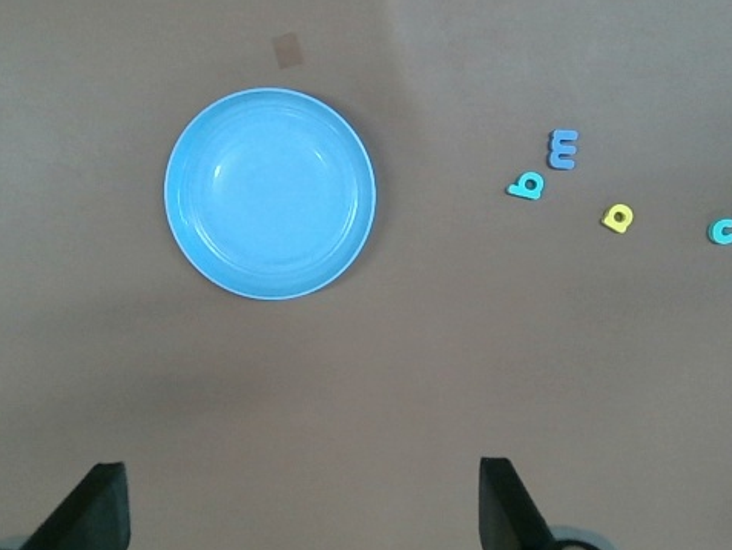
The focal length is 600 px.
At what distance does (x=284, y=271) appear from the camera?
0.580 m

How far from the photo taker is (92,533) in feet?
0.424

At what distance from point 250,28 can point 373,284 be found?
10.69 inches

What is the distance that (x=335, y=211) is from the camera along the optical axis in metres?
0.572

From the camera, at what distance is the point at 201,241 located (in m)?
0.568

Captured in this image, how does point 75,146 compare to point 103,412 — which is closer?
point 75,146

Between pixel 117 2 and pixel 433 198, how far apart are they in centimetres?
35.1

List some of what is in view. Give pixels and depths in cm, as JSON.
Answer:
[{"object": "blue plate", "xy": [270, 192], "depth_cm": 56.8}]

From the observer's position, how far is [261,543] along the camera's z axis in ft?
2.125

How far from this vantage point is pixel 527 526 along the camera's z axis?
120 mm

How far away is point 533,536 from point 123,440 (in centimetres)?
58.9

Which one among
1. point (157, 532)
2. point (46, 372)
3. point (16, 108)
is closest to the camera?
point (16, 108)

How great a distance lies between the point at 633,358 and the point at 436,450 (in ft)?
0.730

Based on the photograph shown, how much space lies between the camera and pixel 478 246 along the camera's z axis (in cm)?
59.1

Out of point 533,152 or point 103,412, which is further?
point 103,412

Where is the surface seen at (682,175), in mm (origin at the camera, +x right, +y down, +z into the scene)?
(308, -97, 584)

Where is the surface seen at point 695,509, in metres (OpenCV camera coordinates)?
(0.352, 0.250, 0.657)

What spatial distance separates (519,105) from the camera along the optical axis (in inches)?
22.24
